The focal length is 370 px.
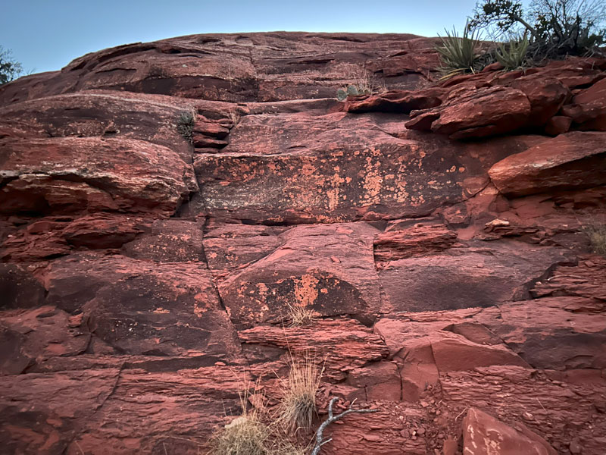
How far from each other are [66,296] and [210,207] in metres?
2.19

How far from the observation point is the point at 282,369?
3.91 metres

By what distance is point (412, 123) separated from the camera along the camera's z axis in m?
5.97

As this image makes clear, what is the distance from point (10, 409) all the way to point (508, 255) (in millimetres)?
5528

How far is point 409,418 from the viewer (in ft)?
11.1

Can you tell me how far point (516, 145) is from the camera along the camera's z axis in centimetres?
548

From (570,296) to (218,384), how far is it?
3.86 metres

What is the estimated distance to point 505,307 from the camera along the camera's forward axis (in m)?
4.12

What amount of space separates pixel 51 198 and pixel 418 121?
17.9ft

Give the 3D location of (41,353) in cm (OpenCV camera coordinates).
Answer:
(-278, 134, 397)

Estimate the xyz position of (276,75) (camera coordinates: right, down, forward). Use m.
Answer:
(-0.64, -3.59, 8.85)

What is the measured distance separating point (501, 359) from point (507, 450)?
978mm

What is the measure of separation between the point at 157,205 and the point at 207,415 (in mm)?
3102

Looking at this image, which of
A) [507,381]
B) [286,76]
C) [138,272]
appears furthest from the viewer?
[286,76]

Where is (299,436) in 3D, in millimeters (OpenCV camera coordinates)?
(-30, 1864, 3344)

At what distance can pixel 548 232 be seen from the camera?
478 cm

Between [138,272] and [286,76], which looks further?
[286,76]

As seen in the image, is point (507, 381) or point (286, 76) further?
point (286, 76)

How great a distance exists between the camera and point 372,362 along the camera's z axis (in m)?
3.84

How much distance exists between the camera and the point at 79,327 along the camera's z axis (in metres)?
4.25

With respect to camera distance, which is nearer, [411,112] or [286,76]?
[411,112]

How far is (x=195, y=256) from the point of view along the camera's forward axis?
511 centimetres

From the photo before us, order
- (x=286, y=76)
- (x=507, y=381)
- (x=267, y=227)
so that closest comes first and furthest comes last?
(x=507, y=381) < (x=267, y=227) < (x=286, y=76)
